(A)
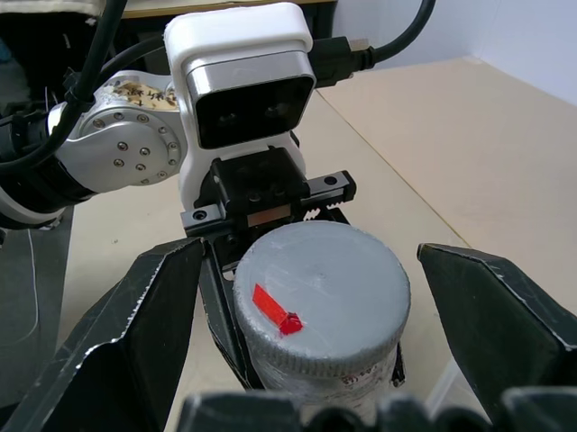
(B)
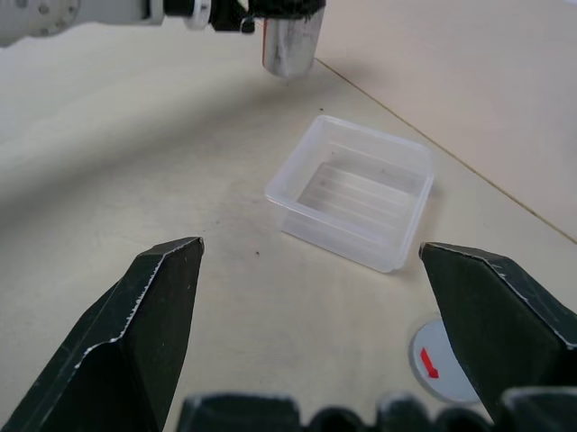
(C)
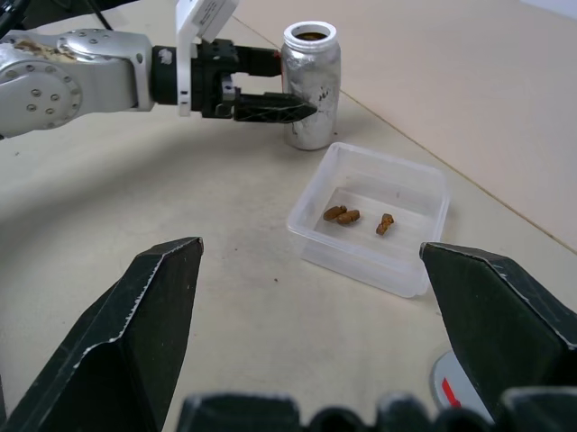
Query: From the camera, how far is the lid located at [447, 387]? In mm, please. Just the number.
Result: 220
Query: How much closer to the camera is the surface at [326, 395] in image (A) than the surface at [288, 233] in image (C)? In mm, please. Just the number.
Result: 212
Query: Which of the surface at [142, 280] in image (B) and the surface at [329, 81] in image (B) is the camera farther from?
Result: surface at [329, 81] in image (B)
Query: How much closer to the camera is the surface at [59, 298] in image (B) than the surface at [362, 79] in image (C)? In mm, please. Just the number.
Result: 207
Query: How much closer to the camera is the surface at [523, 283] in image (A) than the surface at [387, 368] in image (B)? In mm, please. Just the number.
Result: 152
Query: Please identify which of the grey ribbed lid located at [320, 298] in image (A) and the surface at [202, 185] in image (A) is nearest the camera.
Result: grey ribbed lid located at [320, 298] in image (A)
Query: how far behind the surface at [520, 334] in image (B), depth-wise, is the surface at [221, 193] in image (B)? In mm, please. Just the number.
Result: 243
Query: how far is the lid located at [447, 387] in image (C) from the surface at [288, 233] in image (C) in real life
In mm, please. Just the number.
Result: 157
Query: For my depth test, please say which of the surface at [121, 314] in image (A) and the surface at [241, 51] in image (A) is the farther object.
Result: surface at [241, 51] in image (A)
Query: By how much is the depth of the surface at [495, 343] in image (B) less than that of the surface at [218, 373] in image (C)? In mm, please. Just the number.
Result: 155
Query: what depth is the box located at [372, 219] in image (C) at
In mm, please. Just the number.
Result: 307
